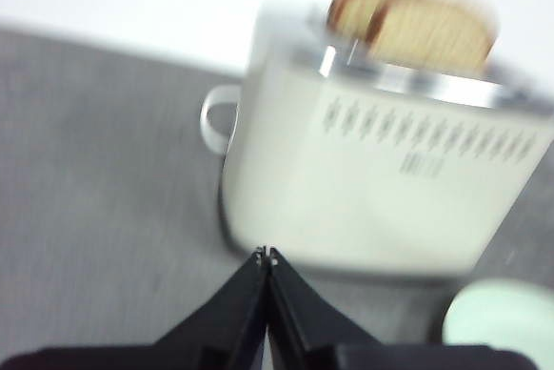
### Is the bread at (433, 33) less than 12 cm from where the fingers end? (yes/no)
no

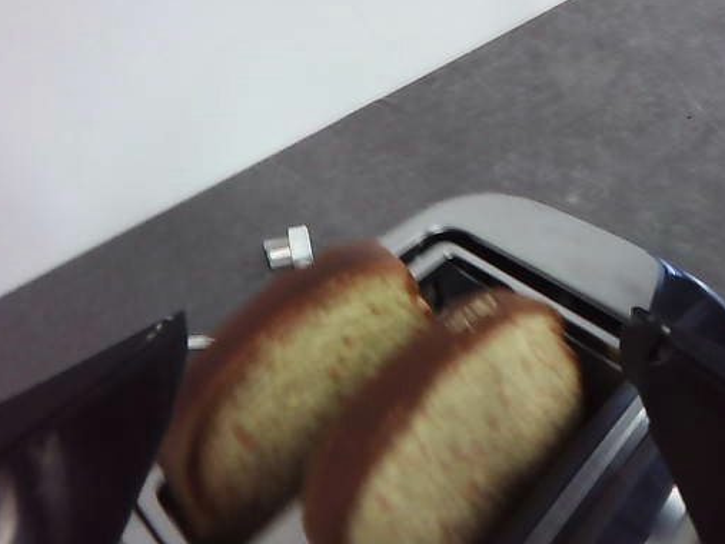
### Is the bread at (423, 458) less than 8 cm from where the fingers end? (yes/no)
yes

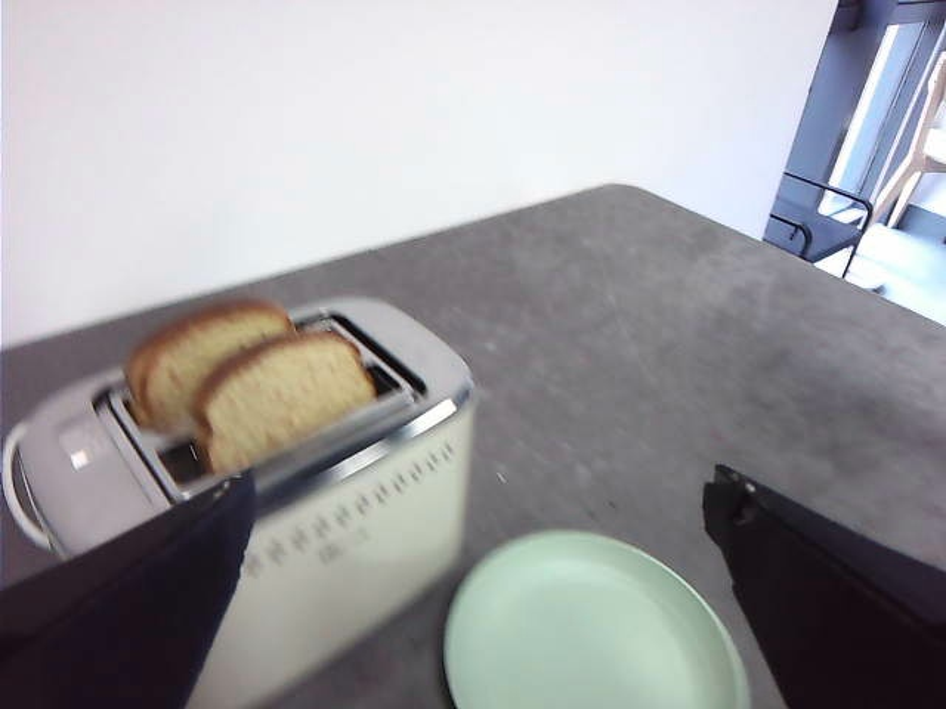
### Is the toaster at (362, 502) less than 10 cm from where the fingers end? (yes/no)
no

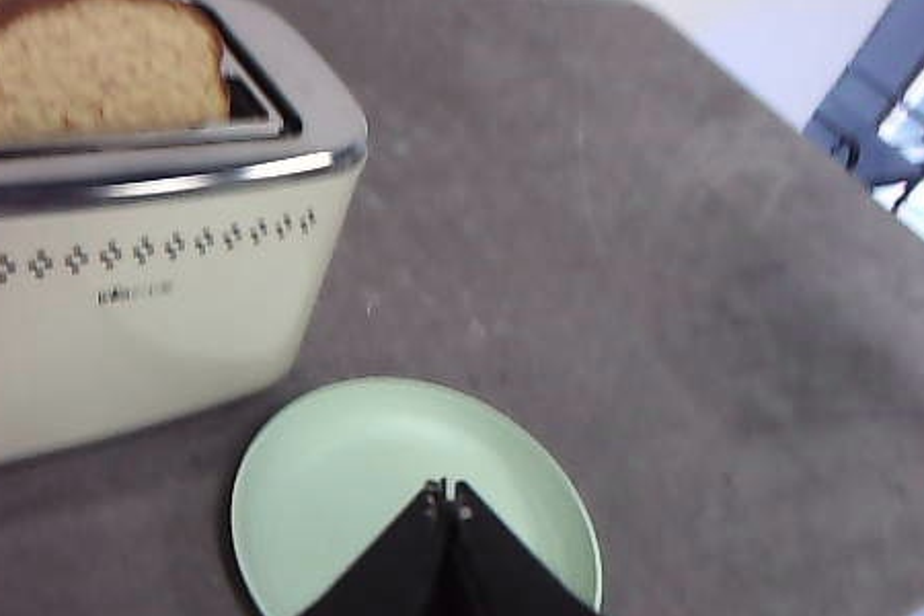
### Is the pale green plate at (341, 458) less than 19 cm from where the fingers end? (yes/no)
no

